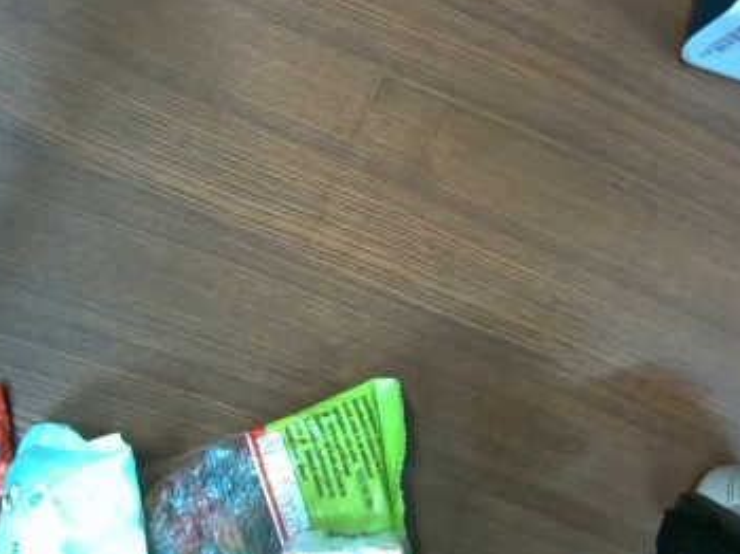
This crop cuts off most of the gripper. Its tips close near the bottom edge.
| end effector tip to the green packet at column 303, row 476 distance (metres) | 0.224 |
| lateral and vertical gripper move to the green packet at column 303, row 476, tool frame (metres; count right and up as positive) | [-0.008, -0.142] |
